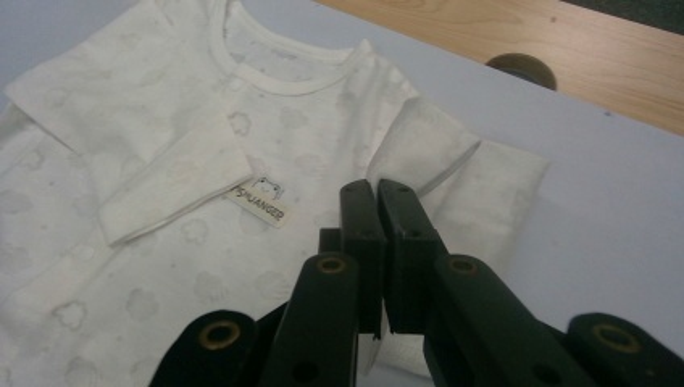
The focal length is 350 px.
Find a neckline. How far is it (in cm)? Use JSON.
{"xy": [346, 57], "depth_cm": 23.0}
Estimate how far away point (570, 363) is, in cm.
4.8
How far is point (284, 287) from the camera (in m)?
0.176
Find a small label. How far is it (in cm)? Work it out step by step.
Location: (255, 195)
Edges: (252, 213), (270, 181)
Size in the image = √((270 - 252)² + (213 - 181)²) = 37 px
True size ≈ 2.1 cm
Distance = focal length · true size / size in the image = 350 · 2.1 / 37 = 19.9 cm
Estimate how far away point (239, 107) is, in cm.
21.8
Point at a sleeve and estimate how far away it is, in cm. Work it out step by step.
Location: (120, 99)
Edges: (84, 159), (207, 81)
Size in the image = √((207 - 84)² + (159 - 81)²) = 146 px
True size ≈ 9.1 cm
Distance = focal length · true size / size in the image = 350 · 9.1 / 146 = 21.8 cm
